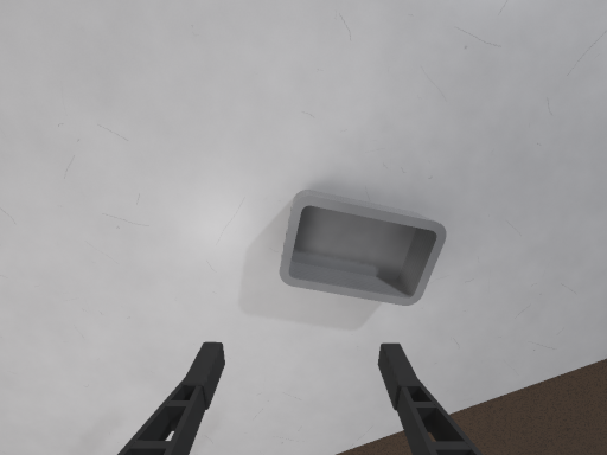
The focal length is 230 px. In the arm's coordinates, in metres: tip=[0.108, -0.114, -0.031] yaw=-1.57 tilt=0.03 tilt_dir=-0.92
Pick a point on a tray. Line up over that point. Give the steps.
Tray: pixel (359, 248)
Where the gripper would land: (300, 286)
Gap right in the picture ≈ 0.054 m
Gap up in the picture ≈ 0.021 m
Picture right, in the arm's axes = (cos(yaw), sin(yaw)) = (cos(-1.57), sin(-1.57)) = (0.001, -1.000)
Picture up, in the arm's axes = (-sin(yaw), cos(yaw)) = (1.000, 0.001)
Move = gap right × picture right + gap up × picture up = 0.054 × (0.001, -1.000) + 0.021 × (1.000, 0.001) = (0.021, -0.054) m
Target = tip + move = (0.108, -0.114) + (0.021, -0.054) = (0.129, -0.168) m
Distance to move = √(0.021² + (-0.054)²) = 0.058 m
Lined up before the move (within 0.02 m)? 0.058 ≥ 0.02, so no
